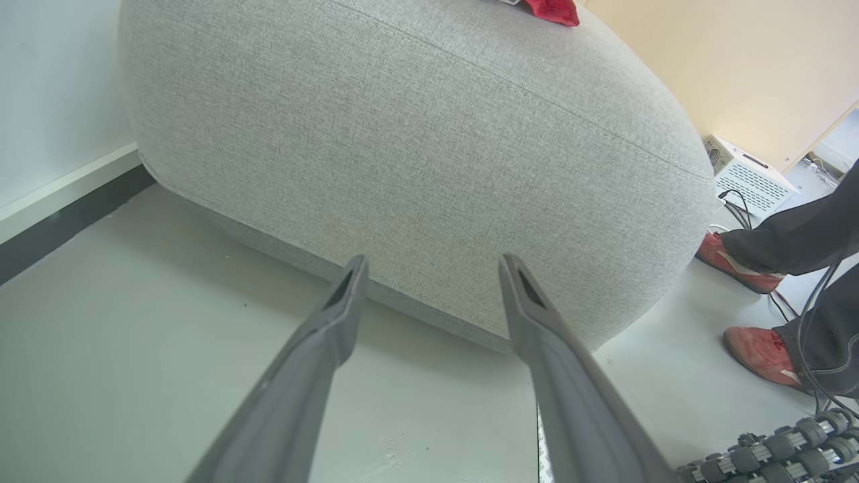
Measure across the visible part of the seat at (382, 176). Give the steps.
Physical span ≈ 49.4 cm
Edges: (153, 176), (713, 176)
Span in pixels = 713 - 153 = 560 px
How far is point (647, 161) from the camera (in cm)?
24.0
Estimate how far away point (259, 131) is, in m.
0.25
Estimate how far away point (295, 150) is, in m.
0.25
